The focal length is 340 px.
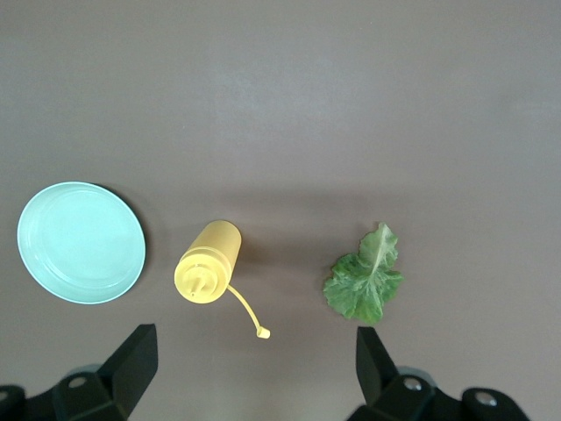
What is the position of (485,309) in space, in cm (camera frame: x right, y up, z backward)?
(34.6, -16.6, -57.4)

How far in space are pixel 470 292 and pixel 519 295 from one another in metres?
0.084

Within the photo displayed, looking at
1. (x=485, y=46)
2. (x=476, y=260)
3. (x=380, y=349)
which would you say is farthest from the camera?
(x=476, y=260)

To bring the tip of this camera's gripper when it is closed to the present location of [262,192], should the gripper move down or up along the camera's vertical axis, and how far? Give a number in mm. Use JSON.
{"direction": "up", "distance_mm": 90}

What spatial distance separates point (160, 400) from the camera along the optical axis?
61.3 centimetres

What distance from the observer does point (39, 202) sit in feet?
1.696

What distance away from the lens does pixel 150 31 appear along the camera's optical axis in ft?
1.595

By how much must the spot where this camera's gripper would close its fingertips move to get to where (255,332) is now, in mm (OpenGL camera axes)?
(-36, -149, -421)

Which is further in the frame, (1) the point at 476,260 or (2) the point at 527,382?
(2) the point at 527,382

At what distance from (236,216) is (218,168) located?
0.079m

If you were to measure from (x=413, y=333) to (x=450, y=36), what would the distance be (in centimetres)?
47.6

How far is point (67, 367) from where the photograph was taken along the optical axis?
0.599 metres

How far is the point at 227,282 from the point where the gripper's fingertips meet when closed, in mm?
239

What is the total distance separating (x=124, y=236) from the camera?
0.543 meters

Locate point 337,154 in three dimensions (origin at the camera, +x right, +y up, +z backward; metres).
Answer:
(0.084, 0.088, -0.522)

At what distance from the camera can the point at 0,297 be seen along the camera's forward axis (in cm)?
57.1

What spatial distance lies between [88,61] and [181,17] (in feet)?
0.500

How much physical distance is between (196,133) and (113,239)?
0.714 feet

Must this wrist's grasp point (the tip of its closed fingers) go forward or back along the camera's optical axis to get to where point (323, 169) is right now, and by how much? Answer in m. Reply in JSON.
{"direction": "forward", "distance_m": 0.363}

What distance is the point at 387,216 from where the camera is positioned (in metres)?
0.542

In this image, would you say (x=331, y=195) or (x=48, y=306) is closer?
(x=331, y=195)

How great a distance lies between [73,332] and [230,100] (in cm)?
48.0

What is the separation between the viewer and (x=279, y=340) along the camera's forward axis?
58.7 cm

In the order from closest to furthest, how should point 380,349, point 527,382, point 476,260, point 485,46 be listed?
point 380,349 → point 485,46 → point 476,260 → point 527,382

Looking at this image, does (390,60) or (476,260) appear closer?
(390,60)

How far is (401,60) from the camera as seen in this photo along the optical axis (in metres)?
0.494

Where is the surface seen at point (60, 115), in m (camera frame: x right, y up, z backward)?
(-0.338, 0.147, -0.511)
